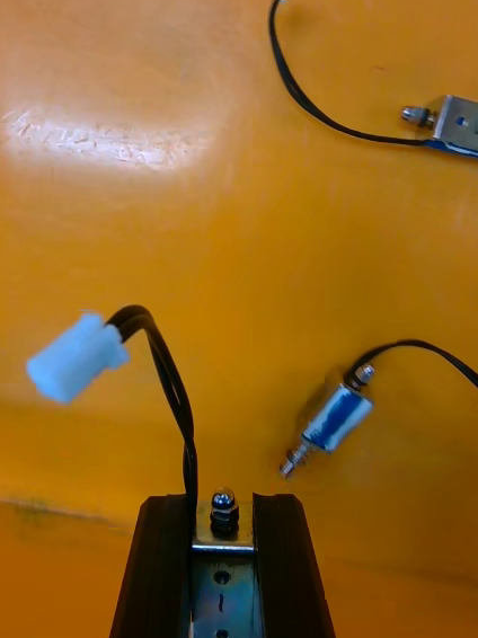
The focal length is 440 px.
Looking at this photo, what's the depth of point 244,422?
Approximately 0.187 m.
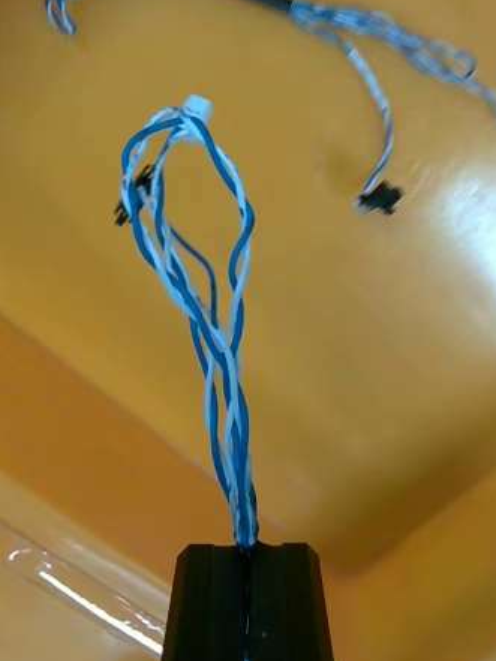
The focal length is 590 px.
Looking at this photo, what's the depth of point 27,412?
Approximately 0.214 m.
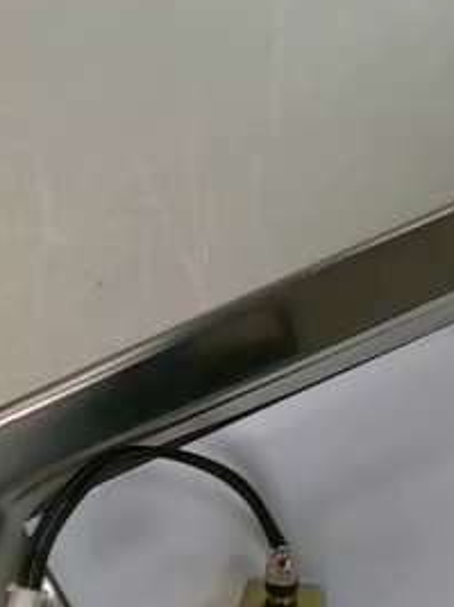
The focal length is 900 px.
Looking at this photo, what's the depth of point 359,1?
Approximately 0.159 m.
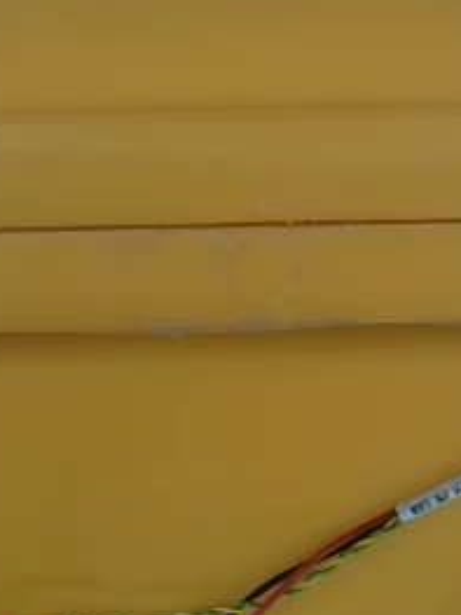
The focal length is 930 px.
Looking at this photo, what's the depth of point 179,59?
Approximately 0.203 m.
